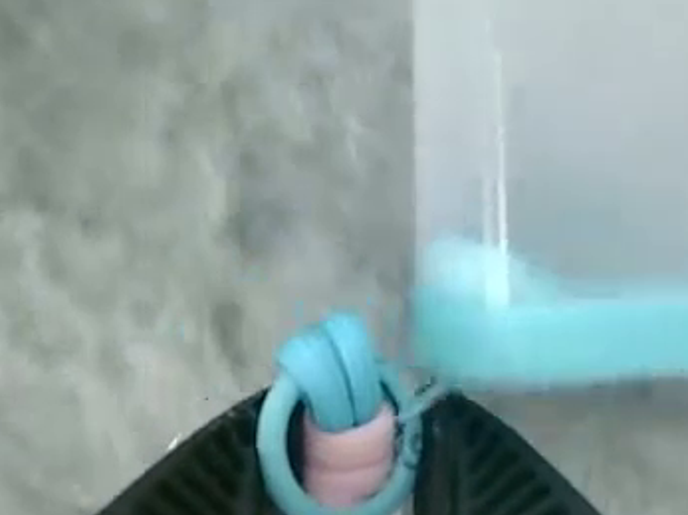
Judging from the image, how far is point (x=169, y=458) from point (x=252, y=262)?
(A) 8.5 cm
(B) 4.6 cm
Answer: B
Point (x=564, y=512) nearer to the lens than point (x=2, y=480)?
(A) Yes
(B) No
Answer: A
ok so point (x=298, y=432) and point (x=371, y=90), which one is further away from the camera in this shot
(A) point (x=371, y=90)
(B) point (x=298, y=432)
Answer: A
